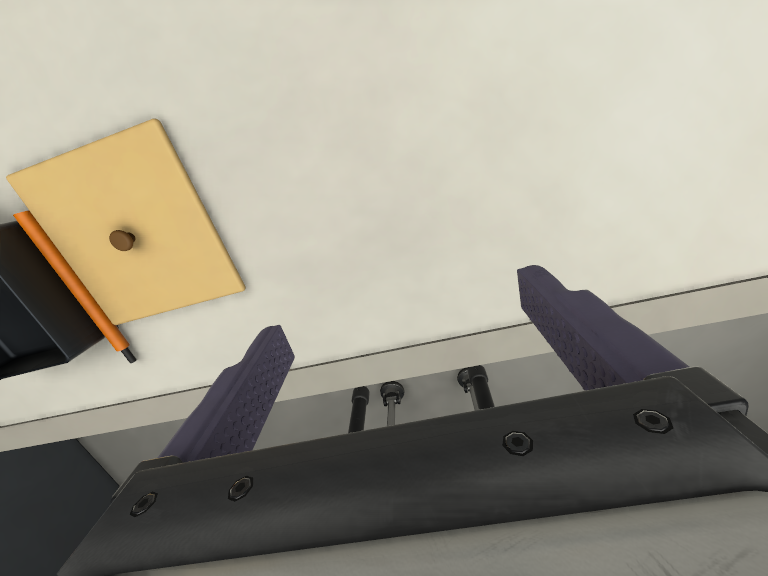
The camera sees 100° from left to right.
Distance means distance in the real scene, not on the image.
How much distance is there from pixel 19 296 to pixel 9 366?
0.138 metres

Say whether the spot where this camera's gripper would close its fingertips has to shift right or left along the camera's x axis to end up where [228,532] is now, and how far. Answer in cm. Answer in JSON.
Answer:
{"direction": "left", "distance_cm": 3.2}

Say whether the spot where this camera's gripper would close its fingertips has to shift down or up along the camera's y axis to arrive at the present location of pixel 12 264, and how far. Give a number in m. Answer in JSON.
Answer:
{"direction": "up", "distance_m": 0.035}

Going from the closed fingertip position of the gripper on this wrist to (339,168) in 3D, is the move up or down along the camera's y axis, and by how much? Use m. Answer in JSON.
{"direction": "up", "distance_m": 0.117}

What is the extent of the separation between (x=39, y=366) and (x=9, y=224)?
0.474 ft

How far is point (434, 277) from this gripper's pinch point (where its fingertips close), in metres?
0.176

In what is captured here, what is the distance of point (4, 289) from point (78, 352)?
115mm

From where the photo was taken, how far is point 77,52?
0.842 feet

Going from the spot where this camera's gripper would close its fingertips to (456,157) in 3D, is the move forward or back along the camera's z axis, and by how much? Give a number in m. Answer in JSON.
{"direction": "forward", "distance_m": 0.121}

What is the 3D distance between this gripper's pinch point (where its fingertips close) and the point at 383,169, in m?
0.173

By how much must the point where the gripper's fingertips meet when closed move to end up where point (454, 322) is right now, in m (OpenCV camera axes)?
(0.068, 0.023, 0.189)

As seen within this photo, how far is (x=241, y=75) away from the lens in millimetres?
257

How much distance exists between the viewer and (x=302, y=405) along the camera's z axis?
137.8 cm

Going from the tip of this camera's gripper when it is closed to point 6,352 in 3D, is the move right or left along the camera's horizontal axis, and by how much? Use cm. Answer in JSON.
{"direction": "left", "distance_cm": 45.3}

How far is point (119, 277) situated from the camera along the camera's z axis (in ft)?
1.086

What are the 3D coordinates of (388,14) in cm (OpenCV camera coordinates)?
(0.3, -19.9, 23.6)

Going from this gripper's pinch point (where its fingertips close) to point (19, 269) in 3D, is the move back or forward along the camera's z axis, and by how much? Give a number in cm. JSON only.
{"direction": "forward", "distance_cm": 15.2}

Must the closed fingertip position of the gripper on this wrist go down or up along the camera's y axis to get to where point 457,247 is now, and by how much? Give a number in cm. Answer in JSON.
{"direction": "up", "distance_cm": 5.1}

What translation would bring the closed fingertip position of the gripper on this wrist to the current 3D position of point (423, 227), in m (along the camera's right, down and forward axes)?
(0.030, -0.069, 0.148)

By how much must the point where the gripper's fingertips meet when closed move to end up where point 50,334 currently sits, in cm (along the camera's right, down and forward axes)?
(-33.1, 3.2, 16.3)
